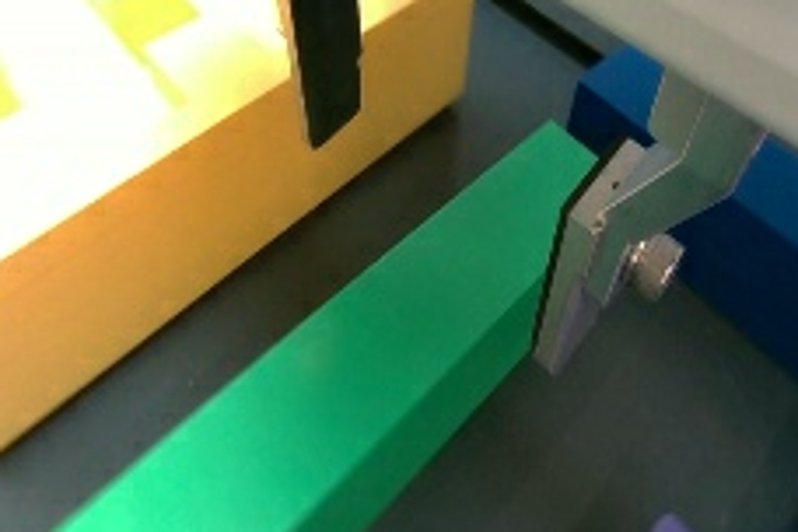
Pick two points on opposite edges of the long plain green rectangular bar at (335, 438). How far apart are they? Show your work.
True span ≈ 5.3 cm
Endpoints: (254, 364), (396, 494)
Span in the image = sqrt((396 - 254)^2 + (494 - 364)^2) = 193 px
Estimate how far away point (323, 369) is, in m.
0.154
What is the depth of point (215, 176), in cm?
18.7
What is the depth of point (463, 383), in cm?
17.0
